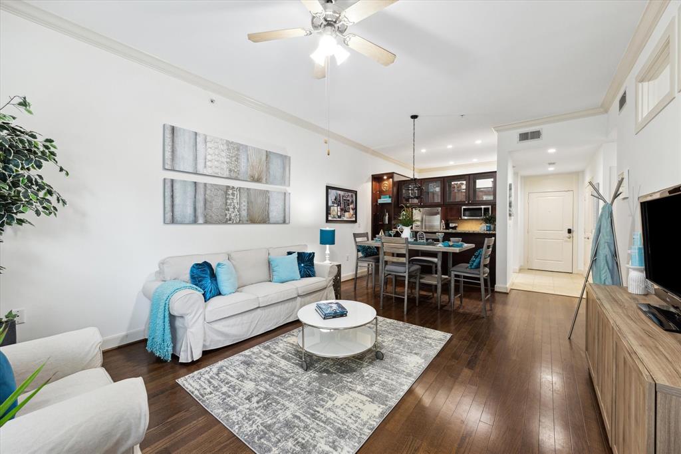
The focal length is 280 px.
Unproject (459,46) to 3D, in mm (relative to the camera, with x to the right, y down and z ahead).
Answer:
(1159, -1747, 2695)

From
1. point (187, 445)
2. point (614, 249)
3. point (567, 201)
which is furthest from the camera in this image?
point (567, 201)

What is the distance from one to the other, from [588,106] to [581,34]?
2041 mm

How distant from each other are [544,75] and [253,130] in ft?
12.1

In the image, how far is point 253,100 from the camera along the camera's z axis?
383cm

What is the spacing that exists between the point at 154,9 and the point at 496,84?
3.62m

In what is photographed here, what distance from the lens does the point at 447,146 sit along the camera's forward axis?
6.13 m

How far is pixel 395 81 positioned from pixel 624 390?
3.35 metres

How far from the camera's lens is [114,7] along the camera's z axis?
7.42 ft

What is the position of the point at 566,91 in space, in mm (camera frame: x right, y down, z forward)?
(2911, -1740, 3568)

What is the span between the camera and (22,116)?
2.28m

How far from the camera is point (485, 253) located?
372 cm

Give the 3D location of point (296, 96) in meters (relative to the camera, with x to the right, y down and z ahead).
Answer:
(-0.61, -1.78, 3.81)

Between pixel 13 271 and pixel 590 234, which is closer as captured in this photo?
pixel 13 271

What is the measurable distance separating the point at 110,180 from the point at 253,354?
217 cm

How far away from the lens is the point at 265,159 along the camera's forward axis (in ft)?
13.3

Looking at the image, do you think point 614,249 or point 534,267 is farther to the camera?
point 534,267

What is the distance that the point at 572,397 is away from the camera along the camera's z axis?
2016 millimetres

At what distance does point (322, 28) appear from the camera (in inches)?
83.6

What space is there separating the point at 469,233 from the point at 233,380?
477 cm

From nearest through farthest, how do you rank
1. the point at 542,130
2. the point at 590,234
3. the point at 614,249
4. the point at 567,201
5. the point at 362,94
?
the point at 614,249 → the point at 362,94 → the point at 542,130 → the point at 590,234 → the point at 567,201

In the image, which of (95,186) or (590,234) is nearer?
(95,186)

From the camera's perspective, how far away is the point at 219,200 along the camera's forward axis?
139 inches
